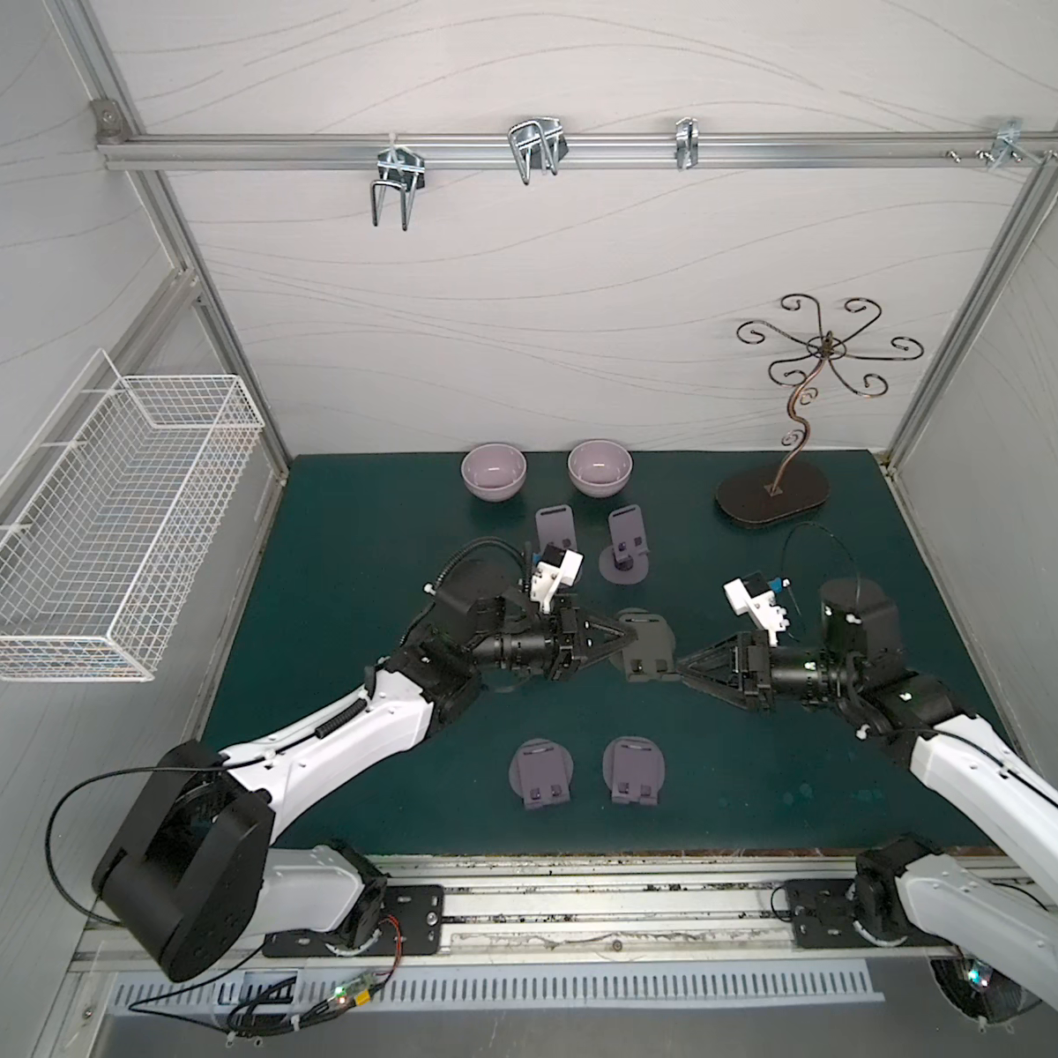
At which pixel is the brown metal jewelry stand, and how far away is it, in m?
(771, 494), 1.172 m
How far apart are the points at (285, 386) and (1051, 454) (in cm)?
119.9
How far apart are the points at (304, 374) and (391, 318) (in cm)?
20.1
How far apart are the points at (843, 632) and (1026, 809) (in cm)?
19.4
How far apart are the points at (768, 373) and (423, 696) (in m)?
0.635
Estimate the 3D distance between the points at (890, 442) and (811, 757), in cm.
67.7
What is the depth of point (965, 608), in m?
1.084
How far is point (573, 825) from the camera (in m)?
0.829
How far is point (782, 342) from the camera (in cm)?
96.9
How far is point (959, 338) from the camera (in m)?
1.045
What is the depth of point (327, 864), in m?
0.622
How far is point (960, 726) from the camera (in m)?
0.553
